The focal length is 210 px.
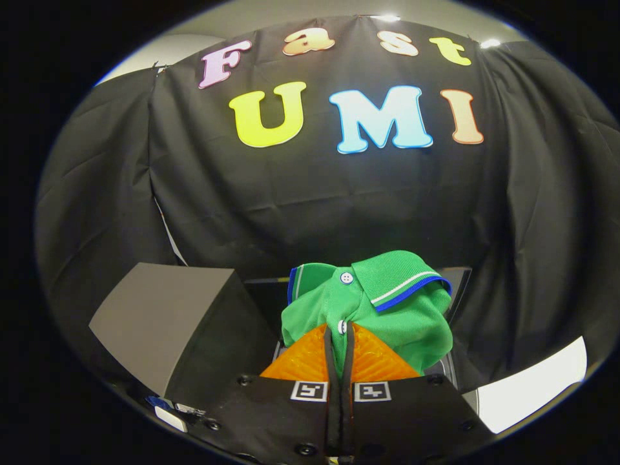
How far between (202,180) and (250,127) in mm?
331

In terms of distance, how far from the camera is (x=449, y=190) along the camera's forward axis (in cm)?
71.4

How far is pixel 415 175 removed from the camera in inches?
27.98

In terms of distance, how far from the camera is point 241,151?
31.00 inches

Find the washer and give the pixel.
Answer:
[262,303]

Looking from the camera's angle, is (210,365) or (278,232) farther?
(278,232)

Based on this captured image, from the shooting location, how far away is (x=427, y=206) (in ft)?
2.480

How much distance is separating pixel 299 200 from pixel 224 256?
496 millimetres

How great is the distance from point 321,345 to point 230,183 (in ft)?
2.879

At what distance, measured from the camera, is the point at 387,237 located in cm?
83.8

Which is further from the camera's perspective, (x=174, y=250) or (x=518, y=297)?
(x=174, y=250)

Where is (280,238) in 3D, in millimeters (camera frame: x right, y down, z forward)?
(-130, 30, 926)

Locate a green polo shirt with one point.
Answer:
(378, 310)

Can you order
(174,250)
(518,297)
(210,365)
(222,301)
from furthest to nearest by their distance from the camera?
1. (174,250)
2. (518,297)
3. (222,301)
4. (210,365)

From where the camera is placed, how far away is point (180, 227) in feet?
2.922

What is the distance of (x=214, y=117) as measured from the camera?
71.3 cm

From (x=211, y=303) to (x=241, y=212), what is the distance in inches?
26.09

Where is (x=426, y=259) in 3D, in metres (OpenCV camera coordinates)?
(0.536, 0.145, 0.867)

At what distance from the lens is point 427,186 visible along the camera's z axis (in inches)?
28.34
